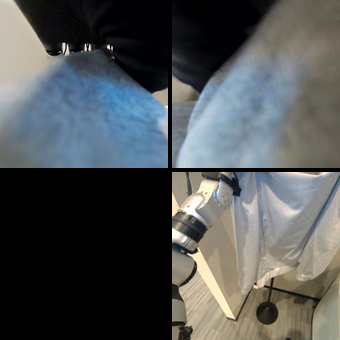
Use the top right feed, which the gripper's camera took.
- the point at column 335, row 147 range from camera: 31 millimeters
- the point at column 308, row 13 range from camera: 68 millimeters
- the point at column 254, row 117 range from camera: 46 millimeters
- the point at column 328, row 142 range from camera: 32 millimeters
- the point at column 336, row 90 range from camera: 38 millimeters
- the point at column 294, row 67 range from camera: 52 millimeters
